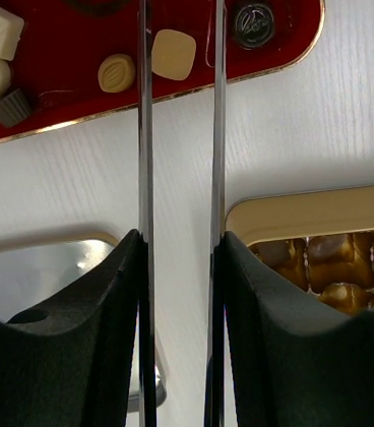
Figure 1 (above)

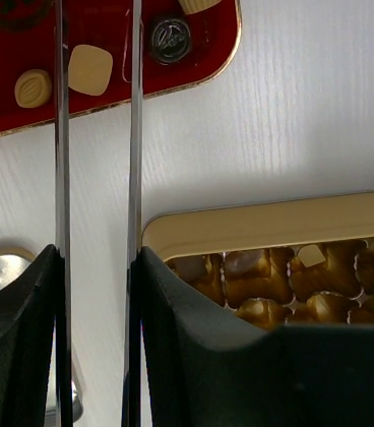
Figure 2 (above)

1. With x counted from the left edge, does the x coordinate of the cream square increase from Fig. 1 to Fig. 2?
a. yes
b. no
b
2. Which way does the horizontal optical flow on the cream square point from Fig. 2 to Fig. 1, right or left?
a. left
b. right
b
